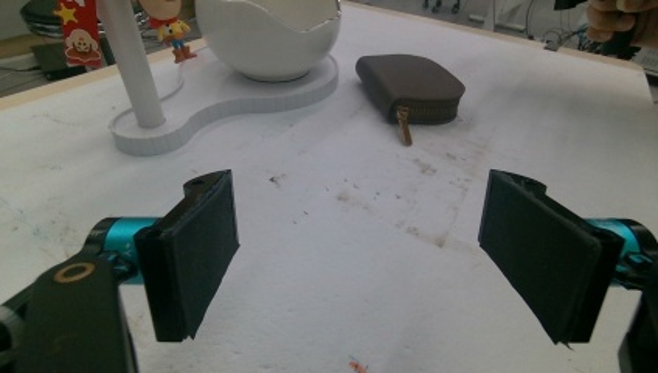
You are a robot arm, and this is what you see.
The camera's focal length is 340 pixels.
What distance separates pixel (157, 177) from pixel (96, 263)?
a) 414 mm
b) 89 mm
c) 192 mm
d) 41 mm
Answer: c)
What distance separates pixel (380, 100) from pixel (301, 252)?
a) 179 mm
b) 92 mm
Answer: a)
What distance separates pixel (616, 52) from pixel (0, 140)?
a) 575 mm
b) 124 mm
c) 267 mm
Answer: a)
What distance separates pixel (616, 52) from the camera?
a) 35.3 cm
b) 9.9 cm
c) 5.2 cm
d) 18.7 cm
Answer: a)
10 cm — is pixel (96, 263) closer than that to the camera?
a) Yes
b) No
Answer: a)
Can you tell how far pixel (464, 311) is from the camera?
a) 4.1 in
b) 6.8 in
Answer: b)
